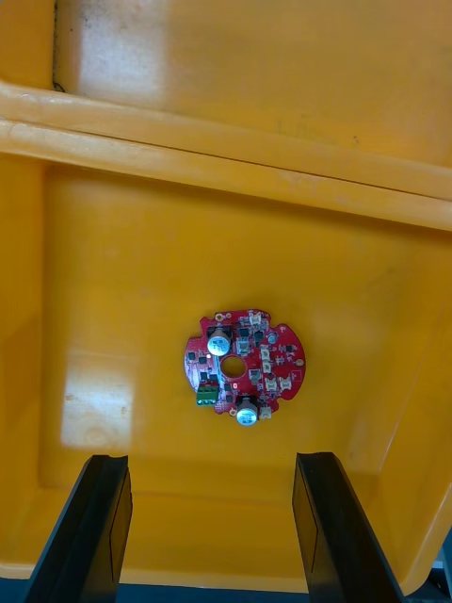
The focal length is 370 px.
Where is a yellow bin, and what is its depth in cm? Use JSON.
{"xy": [338, 198], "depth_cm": 19.0}
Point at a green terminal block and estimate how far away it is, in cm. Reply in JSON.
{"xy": [204, 394], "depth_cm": 28.3}
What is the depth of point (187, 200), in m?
0.25
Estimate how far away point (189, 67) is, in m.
0.22
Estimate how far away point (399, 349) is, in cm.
29.5
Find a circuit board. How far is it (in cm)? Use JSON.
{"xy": [272, 365], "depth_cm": 27.7}
